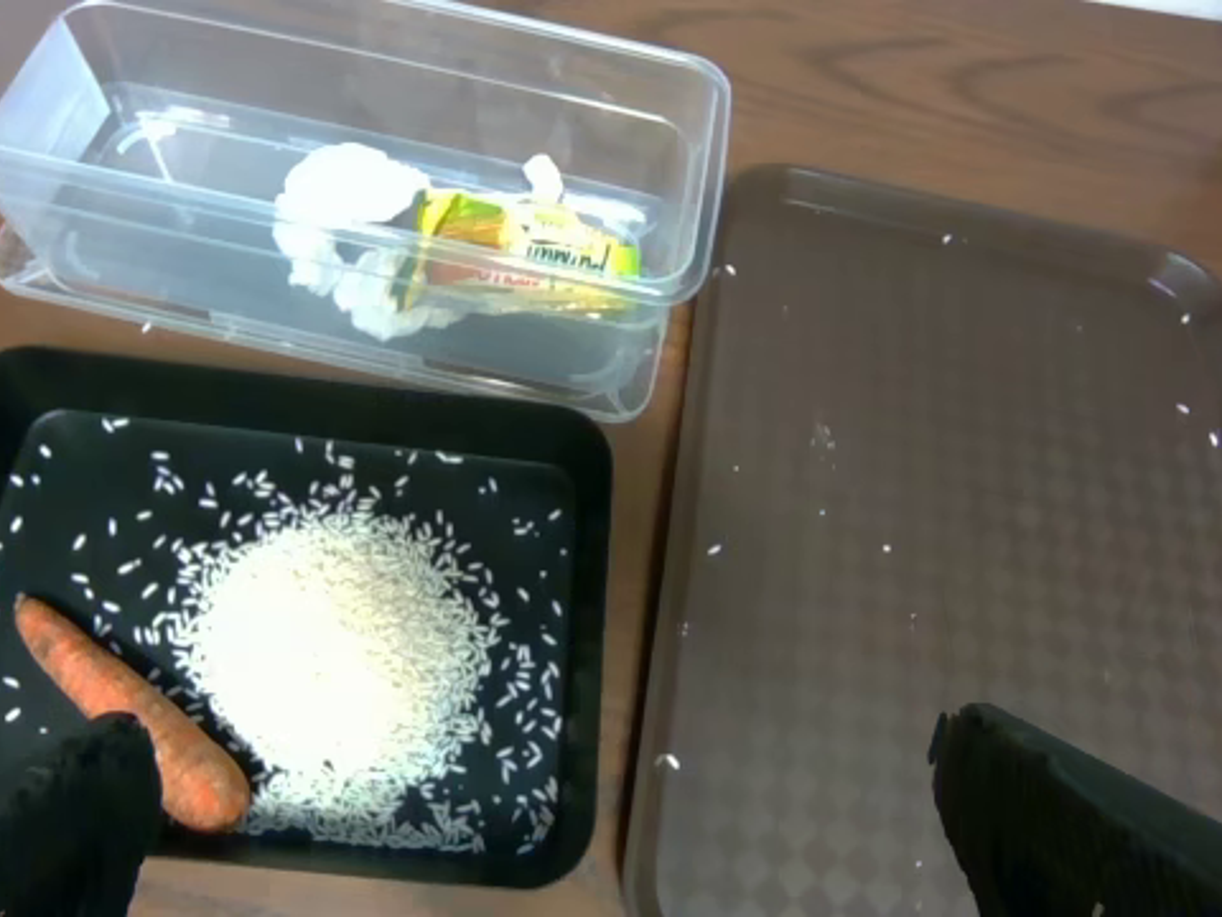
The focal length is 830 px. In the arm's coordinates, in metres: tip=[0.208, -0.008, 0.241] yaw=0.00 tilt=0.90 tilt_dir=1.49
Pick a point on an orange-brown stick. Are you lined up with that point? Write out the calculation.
Orange-brown stick: at (204, 785)
Going straight down, the gripper lands at: (464, 821)
Error right in the picture ~ -0.093 m
Error up in the picture ~ 0.009 m
Picture right, in the arm's axes = (cos(yaw), sin(yaw)) = (cos(0.00), sin(0.00)) = (1.000, 0.000)
Picture up, in the arm's axes = (-sin(yaw), cos(yaw)) = (0.000, 1.000)
Move = error right * picture right + error up * picture up = -0.093 * (1.000, 0.000) + 0.009 * (0.000, 1.000) = (-0.093, 0.009) m
Goal = tip + move = (0.208, -0.008) + (-0.093, 0.009) = (0.115, 0.001) m
Distance to move = sqrt((-0.093)**2 + 0.009**2) = 0.093 m
Lined up (within 0.02 m)? 0.093 >= 0.02, so no
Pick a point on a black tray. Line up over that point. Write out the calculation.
Black tray: at (34, 403)
Going straight down, the gripper lands at: (464, 821)
Error right in the picture ~ -0.201 m
Error up in the picture ~ 0.168 m
Picture right, in the arm's axes = (cos(yaw), sin(yaw)) = (cos(0.00), sin(0.00)) = (1.000, 0.000)
Picture up, in the arm's axes = (-sin(yaw), cos(yaw)) = (0.000, 1.000)
Move = error right * picture right + error up * picture up = -0.201 * (1.000, 0.000) + 0.168 * (0.000, 1.000) = (-0.201, 0.168) m
Goal = tip + move = (0.208, -0.008) + (-0.201, 0.168) = (0.007, 0.160) m
Distance to move = sqrt((-0.201)**2 + 0.168**2) = 0.262 m
Already lined up (within 0.02 m)? 0.262 >= 0.02, so no
